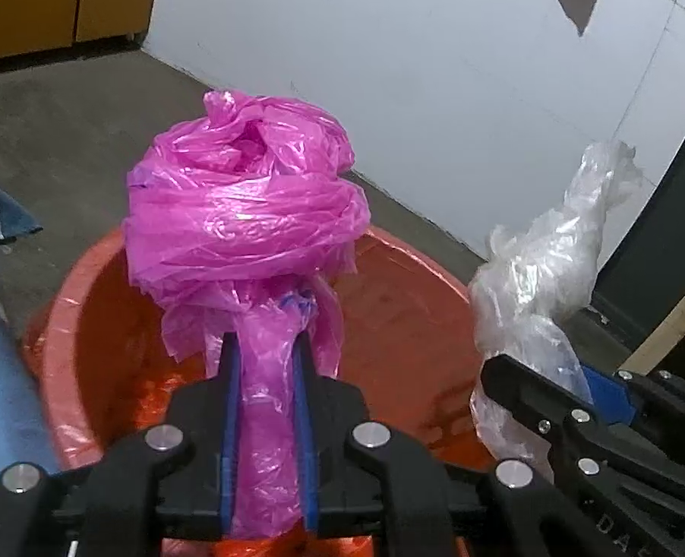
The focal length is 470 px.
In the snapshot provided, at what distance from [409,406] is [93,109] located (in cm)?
135.1

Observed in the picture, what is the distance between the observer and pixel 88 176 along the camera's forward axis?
3.319 feet

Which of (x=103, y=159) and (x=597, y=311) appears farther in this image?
(x=597, y=311)

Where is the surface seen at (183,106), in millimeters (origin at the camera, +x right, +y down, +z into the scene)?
(-528, -579, 1433)

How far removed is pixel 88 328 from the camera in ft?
0.66

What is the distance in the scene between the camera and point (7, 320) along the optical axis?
18.6 cm

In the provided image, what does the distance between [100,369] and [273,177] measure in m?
0.16

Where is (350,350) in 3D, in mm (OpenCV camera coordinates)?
(7, 57, 370)

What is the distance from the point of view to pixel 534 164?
1165mm

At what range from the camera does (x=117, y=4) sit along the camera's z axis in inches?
55.41

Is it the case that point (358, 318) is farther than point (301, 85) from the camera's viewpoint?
No

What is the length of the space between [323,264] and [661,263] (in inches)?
53.92

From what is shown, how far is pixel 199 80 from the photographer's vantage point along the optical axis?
1.62 m

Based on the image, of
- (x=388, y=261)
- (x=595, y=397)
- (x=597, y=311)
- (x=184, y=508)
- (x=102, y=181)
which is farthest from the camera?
(x=597, y=311)

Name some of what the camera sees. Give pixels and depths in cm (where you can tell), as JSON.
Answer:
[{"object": "crumpled pink plastic bag", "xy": [243, 216], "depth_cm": 10.3}, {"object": "orange basket", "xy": [429, 292], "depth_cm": 33.4}, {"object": "clear plastic bag", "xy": [543, 270]}]

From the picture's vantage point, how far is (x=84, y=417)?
0.16 metres

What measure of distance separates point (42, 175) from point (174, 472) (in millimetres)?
1152

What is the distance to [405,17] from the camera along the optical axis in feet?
3.76
